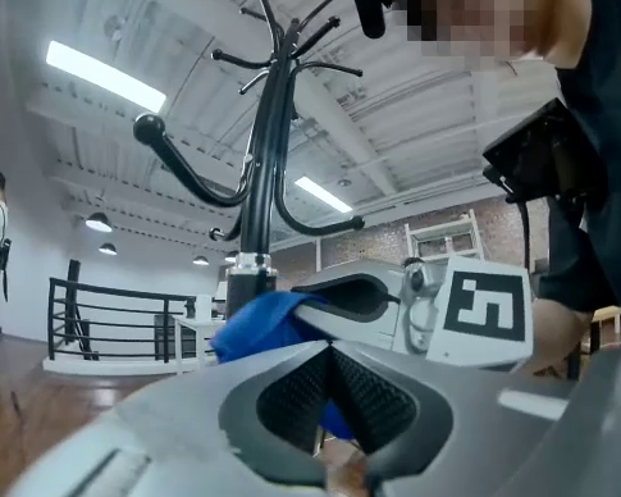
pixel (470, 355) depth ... 0.09m
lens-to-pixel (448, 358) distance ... 0.10m
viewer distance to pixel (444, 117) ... 1.79m
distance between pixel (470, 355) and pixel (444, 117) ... 2.86m
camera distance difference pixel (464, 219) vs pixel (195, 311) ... 0.50m
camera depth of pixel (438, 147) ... 2.33m
